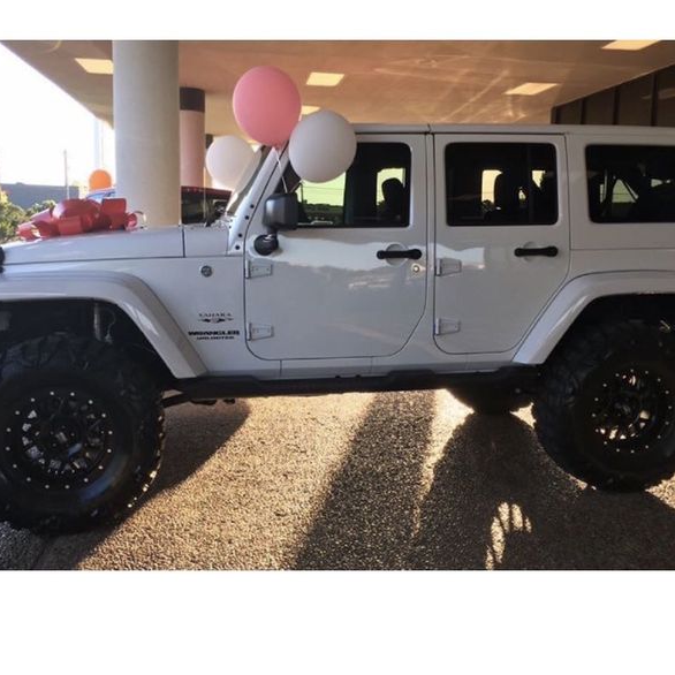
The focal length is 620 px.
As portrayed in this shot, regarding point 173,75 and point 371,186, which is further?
point 173,75

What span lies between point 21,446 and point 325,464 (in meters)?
1.64

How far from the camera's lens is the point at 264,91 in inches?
122

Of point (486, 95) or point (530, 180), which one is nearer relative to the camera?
point (530, 180)

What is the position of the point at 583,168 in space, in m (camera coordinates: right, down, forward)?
(1.36, -0.93, 3.37)

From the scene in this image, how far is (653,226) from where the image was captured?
11.2 ft

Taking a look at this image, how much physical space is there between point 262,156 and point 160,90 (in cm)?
424

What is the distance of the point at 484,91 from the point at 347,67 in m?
2.98

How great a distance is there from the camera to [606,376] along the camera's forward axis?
3300mm

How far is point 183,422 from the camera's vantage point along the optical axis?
15.1 feet

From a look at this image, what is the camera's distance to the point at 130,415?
2.99 m

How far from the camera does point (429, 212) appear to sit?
10.7 feet

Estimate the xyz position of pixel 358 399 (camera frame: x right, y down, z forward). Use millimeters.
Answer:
(175, 503, 5110)

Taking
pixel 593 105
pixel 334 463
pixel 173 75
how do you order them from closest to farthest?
pixel 334 463 → pixel 173 75 → pixel 593 105

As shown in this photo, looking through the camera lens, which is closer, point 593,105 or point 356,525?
point 356,525

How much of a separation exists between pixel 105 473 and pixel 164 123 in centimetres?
513

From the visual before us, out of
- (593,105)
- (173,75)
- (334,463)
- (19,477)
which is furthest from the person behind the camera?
(593,105)

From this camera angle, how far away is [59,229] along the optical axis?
11.1ft

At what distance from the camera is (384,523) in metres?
3.06

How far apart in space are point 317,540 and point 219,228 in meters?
1.65

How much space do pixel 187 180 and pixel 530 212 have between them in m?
10.7

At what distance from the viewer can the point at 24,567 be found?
276 cm

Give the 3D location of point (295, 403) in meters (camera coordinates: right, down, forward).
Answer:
(-0.34, 0.53, 5.03)
